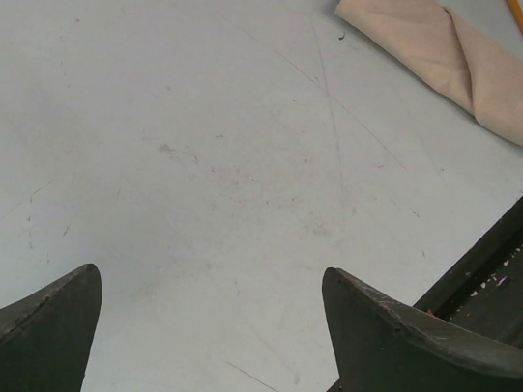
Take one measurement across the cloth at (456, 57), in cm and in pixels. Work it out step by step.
Real size ~ 7.9 cm
Edges: (434, 89), (476, 30)
Apparent size = sqrt((476 - 434)**2 + (89 - 30)**2) = 72 px
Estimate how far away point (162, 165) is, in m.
0.409
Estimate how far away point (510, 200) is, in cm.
40.9
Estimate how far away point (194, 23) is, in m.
0.460
